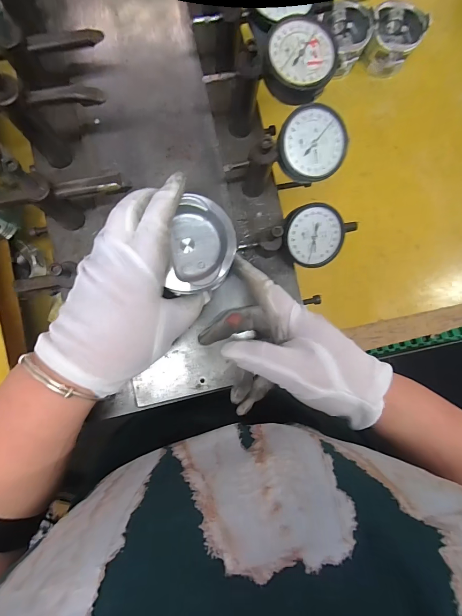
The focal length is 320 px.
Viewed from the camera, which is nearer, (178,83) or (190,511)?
(190,511)

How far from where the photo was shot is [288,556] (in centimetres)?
11.5

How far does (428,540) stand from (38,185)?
0.29 metres

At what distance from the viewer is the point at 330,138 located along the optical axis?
0.25 metres

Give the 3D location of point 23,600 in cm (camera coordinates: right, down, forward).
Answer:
(-7.5, 10.6, 11.2)

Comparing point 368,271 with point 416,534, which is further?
point 368,271

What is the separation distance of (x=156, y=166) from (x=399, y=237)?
357 millimetres

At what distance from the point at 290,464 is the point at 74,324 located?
156 millimetres

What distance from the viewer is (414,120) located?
1.581 feet

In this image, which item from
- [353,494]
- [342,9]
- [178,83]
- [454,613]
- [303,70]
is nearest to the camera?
[454,613]

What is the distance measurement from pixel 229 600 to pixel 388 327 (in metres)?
0.41

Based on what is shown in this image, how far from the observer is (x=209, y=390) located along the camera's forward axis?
0.932 ft

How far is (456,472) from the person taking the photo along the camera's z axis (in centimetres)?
21.5

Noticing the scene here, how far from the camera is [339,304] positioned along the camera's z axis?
47.5 cm

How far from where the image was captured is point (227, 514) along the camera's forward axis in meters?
0.13

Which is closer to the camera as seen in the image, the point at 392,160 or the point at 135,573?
the point at 135,573

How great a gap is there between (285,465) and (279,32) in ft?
0.96

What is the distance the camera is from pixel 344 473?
0.15 m

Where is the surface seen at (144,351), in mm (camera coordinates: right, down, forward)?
(-59, 30, 215)

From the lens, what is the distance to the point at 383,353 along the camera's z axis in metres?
0.46

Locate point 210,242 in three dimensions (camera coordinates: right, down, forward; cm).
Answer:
(-1.6, -5.0, 24.5)

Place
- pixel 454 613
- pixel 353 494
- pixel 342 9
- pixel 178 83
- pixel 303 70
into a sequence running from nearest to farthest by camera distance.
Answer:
pixel 454 613 → pixel 353 494 → pixel 303 70 → pixel 178 83 → pixel 342 9

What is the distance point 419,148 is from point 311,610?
1.835 feet
